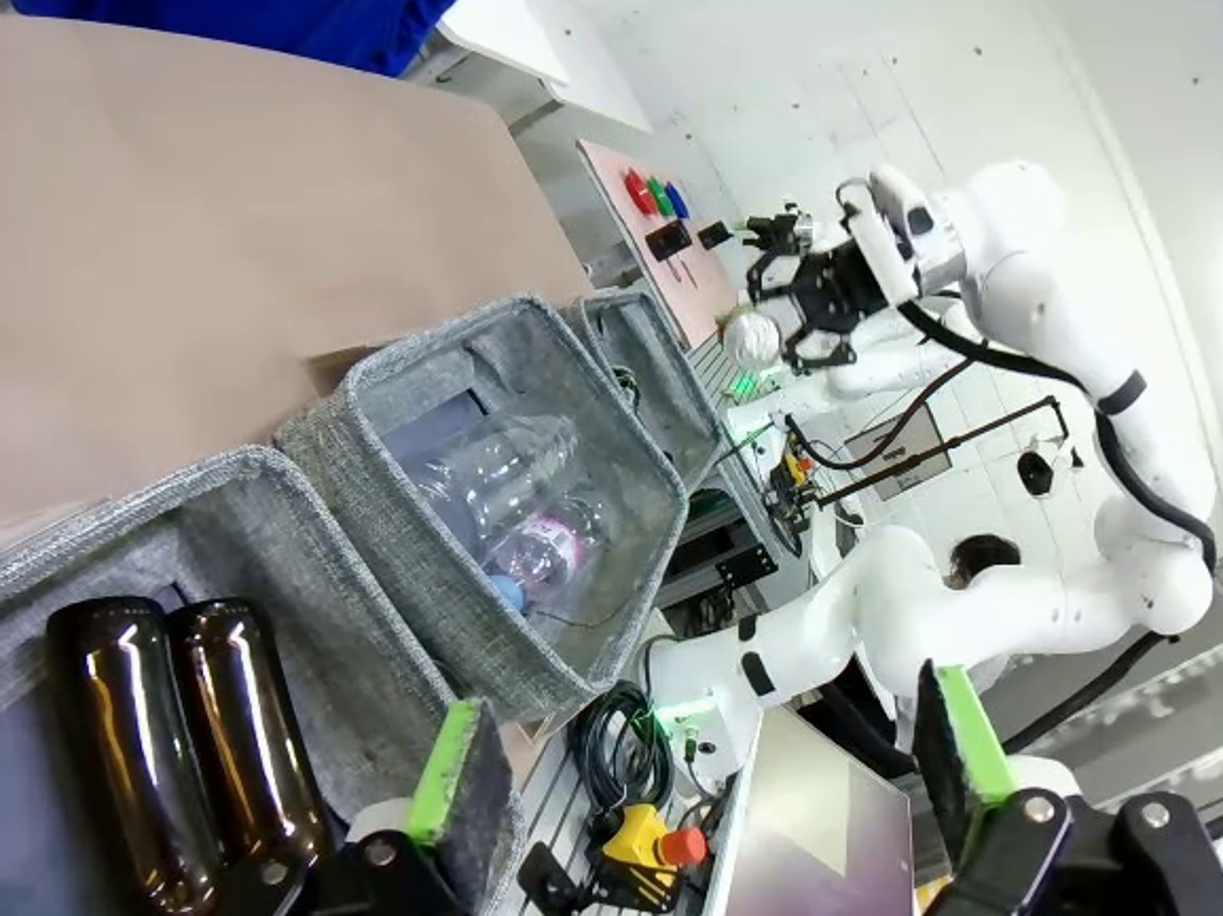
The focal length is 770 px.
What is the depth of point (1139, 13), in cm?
225.6
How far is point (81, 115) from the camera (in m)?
0.314
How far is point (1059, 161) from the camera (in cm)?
319.3
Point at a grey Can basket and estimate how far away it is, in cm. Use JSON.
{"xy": [510, 352], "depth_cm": 62.0}
